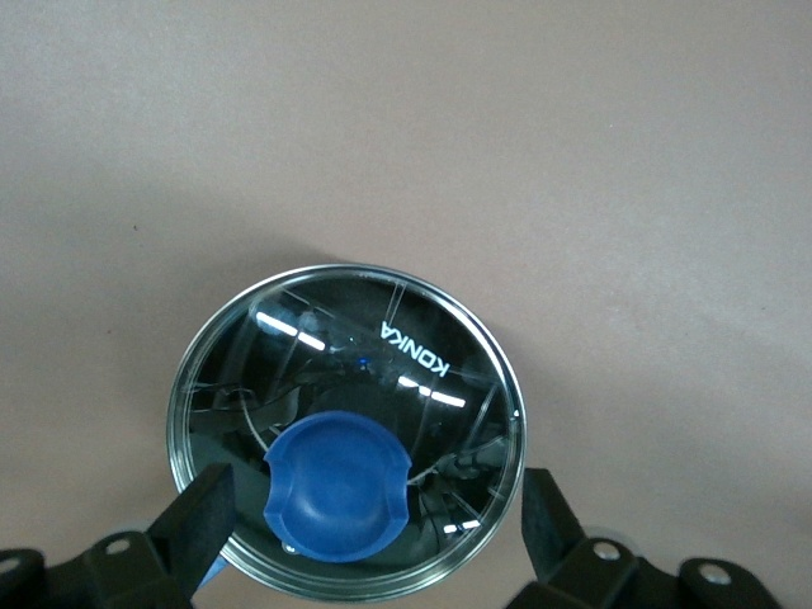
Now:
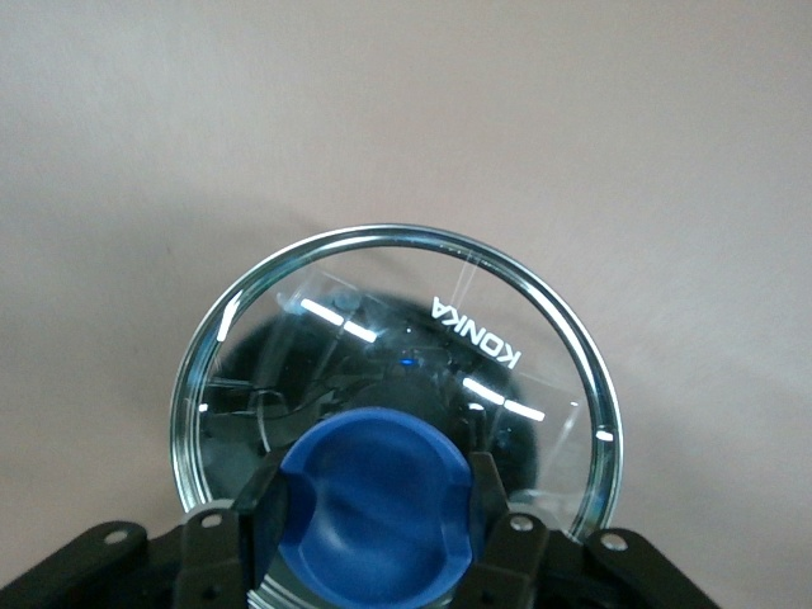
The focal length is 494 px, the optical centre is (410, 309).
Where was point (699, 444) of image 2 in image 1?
[680, 401]
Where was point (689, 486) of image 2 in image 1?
[671, 442]
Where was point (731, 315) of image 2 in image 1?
[709, 271]
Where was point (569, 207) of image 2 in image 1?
[543, 168]
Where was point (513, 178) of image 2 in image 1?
[486, 141]
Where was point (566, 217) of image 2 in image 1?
[541, 179]
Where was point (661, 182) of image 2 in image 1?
[636, 139]
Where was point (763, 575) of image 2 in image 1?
[742, 523]
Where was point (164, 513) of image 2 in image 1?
[151, 493]
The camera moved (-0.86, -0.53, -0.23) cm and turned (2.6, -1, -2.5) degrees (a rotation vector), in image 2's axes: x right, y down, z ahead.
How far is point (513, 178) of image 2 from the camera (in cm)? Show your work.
Same point in image 1: (486, 141)
Lens distortion: small
With the camera's turn undone = (486, 141) rotated by (-2.6, 1, 2.5) degrees = (500, 169)
Disparity in x = 500 - 513 = -13 px
Pixels from centre = 500 - 410 = 90 px
Depth = (focal length * move right - pixels from centre * move ahead) / disparity = (494 * (-0.86) - 90 * (-0.23)) / (-13) = (-424.84 - (-20.7)) / (-13) = -404.14 / (-13) = 31.1 cm
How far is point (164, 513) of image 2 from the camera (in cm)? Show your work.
Same point in image 1: (151, 493)
Lens distortion: small
With the camera's turn undone = (151, 493) rotated by (-2.6, 1, 2.5) degrees = (149, 506)
Disparity in x = 149 - 164 = -15 px
Pixels from centre = 149 - 410 = -261 px
Depth = (focal length * move right - pixels from centre * move ahead) / disparity = (494 * (-0.86) - (-261) * (-0.23)) / (-15) = (-424.84 - 60.03) / (-15) = -484.87 / (-15) = 32.3 cm
